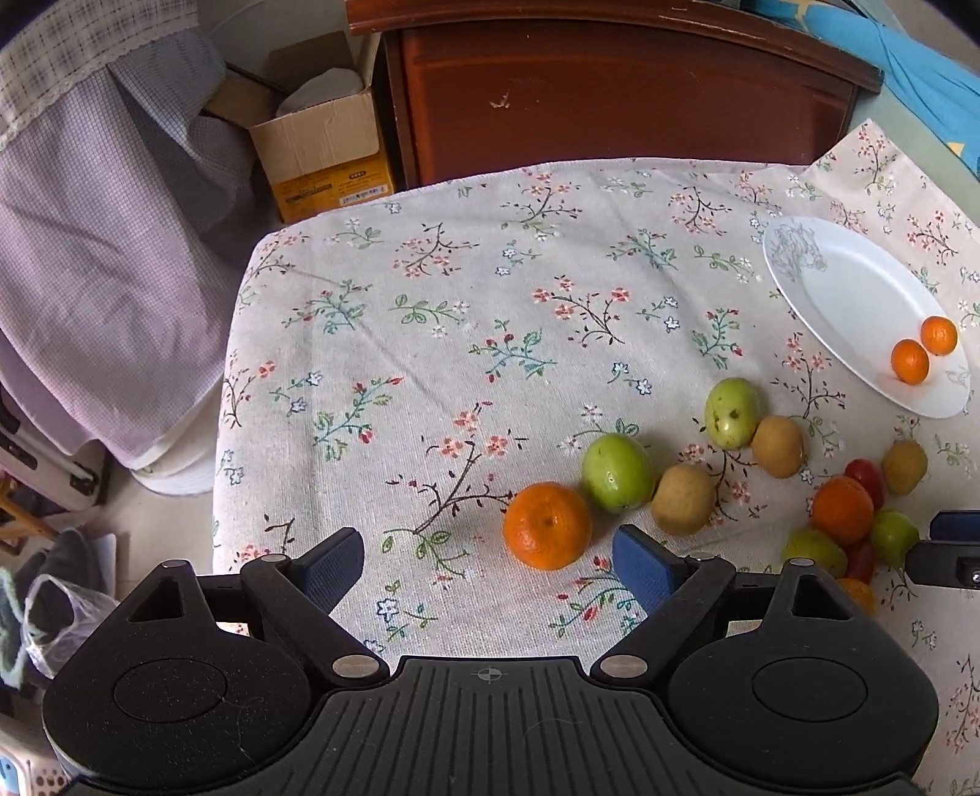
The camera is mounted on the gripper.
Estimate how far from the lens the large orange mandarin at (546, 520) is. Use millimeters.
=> I'd say 160mm.
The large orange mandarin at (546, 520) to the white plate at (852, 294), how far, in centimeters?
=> The distance is about 30.2cm.
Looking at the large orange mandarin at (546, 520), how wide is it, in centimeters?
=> Close to 3.3cm.
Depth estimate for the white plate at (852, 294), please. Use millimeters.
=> Approximately 257mm.
